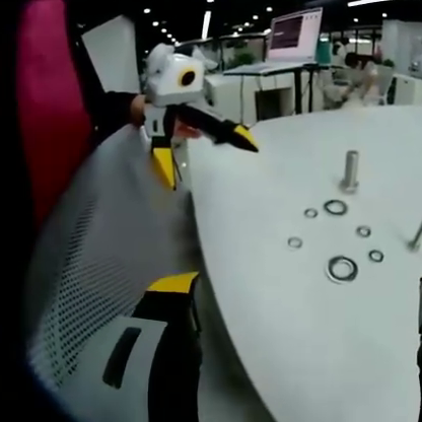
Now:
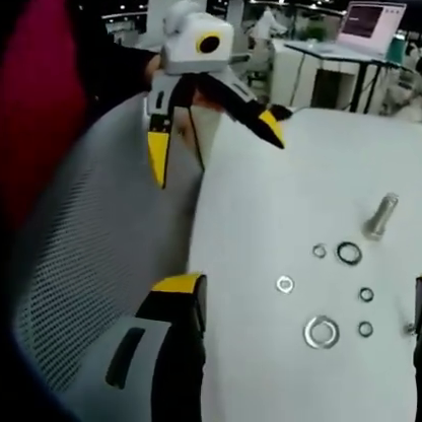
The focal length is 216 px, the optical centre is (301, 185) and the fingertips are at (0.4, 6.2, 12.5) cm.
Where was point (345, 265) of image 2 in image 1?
[336, 216]
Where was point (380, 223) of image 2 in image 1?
[352, 178]
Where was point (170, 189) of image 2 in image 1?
[174, 195]
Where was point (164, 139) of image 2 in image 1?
[168, 152]
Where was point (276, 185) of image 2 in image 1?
[258, 178]
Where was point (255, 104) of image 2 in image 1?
[228, 123]
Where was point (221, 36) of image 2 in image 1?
[196, 70]
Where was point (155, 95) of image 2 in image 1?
[151, 123]
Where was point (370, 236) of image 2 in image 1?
[348, 191]
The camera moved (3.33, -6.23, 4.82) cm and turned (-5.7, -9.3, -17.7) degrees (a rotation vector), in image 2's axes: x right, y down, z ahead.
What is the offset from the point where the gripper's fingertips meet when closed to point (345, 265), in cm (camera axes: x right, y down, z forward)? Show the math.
Same point in image 1: (336, 216)
Lens distortion: too large to triangulate
Depth by eye ≈ 24.5 cm
Right of the camera ≈ 5.3 cm
Down from the camera ≈ 9.8 cm
Offset = (right, down, depth) - fingertips = (5.3, 9.8, 24.5) - (0.4, 6.2, 12.5) = (4.9, 3.6, 12.0) cm
Would the fingertips close on that exact spot? no
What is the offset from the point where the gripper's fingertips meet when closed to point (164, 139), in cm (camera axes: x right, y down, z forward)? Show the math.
Same point in image 1: (168, 152)
Lens distortion: significant, but it mostly cancels in the depth
With the camera's turn undone = (168, 152) rotated by (5.7, 9.3, 17.7) degrees = (227, 101)
Disparity in x = 227 - 164 = 63 px
Pixels from centre = 227 - 301 = -74 px
Depth = (focal length × move right - pixels from centre × move ahead) / disparity = (216 × 3.33 - (-74) × 4.82) / 63 = (719.28 - (-356.68)) / 63 = 1075.96 / 63 = 17.1 cm
Right of the camera ≈ -13.0 cm
Down from the camera ≈ -4.3 cm
Offset = (right, down, depth) - fingertips = (-13.0, -4.3, 17.1) - (0.4, 6.2, 12.5) = (-13.4, -10.5, 4.6) cm
Would the fingertips close on that exact spot? no
